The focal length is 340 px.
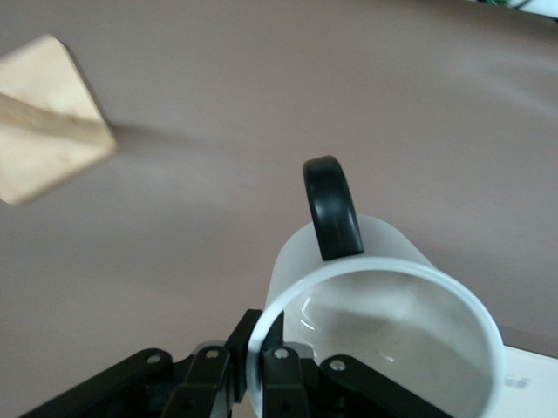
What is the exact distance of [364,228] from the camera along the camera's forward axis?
0.151 meters

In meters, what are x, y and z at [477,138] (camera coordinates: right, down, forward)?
(0.248, -0.094, 0.426)

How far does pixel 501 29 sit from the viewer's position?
42.3 centimetres

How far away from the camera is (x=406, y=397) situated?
95 mm

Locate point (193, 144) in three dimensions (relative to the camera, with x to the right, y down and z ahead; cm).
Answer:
(-11.1, -8.7, 42.8)

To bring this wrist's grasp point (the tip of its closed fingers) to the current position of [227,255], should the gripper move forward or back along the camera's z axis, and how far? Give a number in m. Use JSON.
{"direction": "forward", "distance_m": 0.266}

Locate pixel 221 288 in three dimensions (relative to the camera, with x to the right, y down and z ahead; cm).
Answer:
(-7.6, 9.7, 43.1)

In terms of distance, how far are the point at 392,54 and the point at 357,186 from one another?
0.173 m

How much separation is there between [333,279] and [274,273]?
5.5cm

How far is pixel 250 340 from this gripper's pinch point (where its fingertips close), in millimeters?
40

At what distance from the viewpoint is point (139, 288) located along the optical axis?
43.1 centimetres

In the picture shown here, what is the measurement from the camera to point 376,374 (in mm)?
105

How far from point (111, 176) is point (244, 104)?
7.59 inches

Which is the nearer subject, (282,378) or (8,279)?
(282,378)

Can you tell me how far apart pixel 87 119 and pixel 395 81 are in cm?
38.9

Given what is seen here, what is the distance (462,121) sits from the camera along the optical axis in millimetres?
426

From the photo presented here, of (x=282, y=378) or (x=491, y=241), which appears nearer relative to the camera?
(x=282, y=378)

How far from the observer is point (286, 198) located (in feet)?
1.406

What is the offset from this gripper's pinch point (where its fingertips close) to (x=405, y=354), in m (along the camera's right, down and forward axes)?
(0.073, 0.010, 0.006)

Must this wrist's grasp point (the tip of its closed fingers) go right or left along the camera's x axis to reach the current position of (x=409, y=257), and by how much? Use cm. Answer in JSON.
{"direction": "right", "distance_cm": 5.6}

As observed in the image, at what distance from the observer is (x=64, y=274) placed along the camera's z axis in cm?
43.1

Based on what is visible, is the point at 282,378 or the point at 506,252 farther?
the point at 506,252

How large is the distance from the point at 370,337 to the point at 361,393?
100mm

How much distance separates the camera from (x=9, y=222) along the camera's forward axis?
0.430 metres

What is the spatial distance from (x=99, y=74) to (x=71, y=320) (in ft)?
1.045
